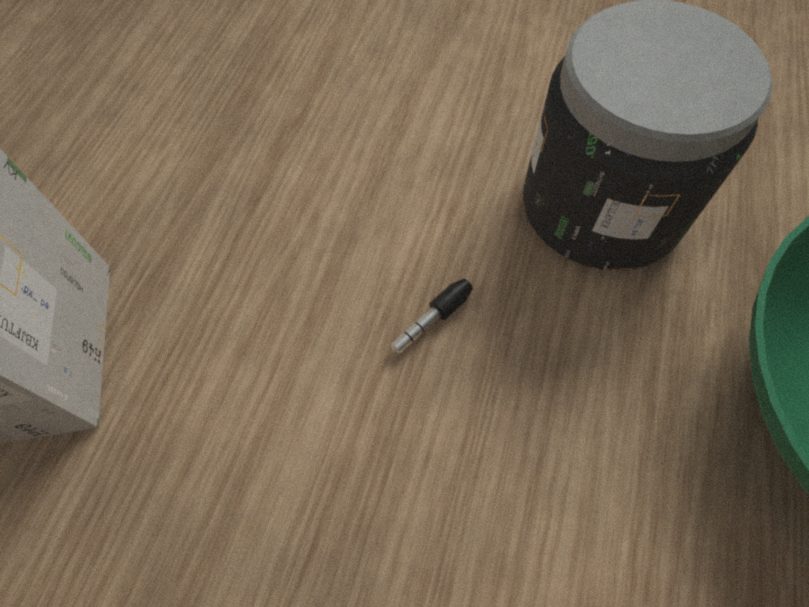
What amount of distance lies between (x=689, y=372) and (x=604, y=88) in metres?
0.141

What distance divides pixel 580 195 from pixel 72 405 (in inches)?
9.57

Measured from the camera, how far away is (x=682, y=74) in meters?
0.231

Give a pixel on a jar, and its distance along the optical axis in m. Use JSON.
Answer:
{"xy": [641, 130], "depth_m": 0.219}

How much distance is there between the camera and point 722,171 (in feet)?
0.776

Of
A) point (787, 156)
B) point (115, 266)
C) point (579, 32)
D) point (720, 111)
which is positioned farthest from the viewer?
point (787, 156)

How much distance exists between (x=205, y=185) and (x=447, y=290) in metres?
0.158

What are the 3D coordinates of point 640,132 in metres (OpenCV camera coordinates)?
(0.090, -0.066, 0.220)

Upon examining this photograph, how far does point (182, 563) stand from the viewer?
0.795 ft

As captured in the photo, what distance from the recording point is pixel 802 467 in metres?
0.205

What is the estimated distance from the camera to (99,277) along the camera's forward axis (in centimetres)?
29.6

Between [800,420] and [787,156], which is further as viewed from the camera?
[787,156]

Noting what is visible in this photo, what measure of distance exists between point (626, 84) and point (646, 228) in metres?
0.067

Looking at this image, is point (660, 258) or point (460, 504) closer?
point (460, 504)

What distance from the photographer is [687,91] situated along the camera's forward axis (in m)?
0.227

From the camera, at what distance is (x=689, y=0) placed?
40.1 centimetres

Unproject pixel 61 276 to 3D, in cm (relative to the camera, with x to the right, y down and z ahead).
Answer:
(-15.5, -1.2, 25.8)

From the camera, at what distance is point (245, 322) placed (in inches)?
11.56
